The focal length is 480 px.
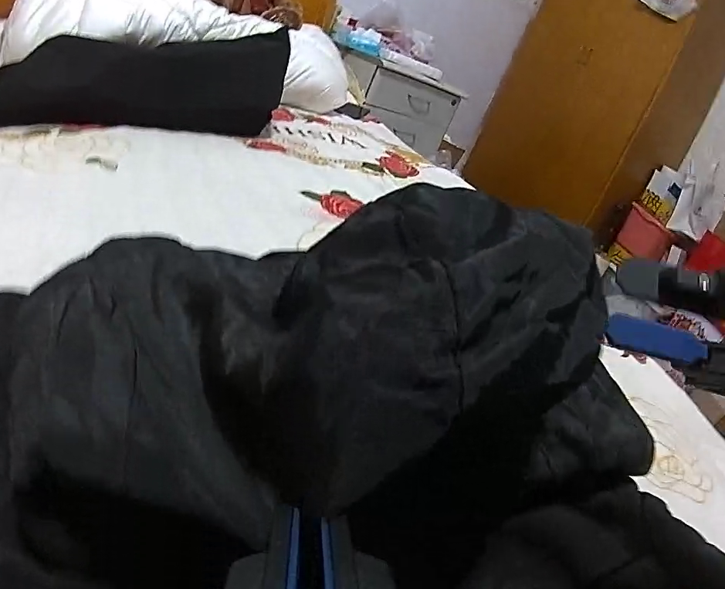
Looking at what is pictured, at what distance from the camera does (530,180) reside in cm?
207.9

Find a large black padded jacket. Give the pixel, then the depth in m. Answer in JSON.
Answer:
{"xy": [159, 419], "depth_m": 0.141}

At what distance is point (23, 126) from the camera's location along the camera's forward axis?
1.885 feet

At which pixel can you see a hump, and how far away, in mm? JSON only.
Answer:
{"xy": [452, 342], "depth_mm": 132}

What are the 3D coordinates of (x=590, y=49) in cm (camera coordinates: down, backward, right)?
(-112.8, -173.1, 101.6)

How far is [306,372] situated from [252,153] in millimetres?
671

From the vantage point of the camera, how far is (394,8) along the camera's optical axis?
1.64 m

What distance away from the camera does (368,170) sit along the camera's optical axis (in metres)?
0.87

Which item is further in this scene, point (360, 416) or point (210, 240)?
point (210, 240)

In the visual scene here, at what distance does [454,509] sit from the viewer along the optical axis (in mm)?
210

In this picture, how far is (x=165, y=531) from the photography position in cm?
13.1

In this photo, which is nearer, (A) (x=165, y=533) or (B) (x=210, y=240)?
(A) (x=165, y=533)

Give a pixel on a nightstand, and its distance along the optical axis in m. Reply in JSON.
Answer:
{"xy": [410, 99], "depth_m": 1.529}

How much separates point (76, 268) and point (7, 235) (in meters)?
0.26

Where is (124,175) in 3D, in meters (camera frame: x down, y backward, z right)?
(-0.157, -0.516, -0.281)

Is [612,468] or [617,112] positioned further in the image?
[617,112]

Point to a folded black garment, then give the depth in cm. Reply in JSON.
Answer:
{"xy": [136, 87], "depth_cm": 65.8}

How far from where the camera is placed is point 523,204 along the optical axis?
2122 mm

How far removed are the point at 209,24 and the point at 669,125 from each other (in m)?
1.80

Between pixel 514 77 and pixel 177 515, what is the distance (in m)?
2.43

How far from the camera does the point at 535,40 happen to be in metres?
1.97

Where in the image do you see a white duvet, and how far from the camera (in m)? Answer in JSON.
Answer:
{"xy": [113, 6], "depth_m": 0.796}
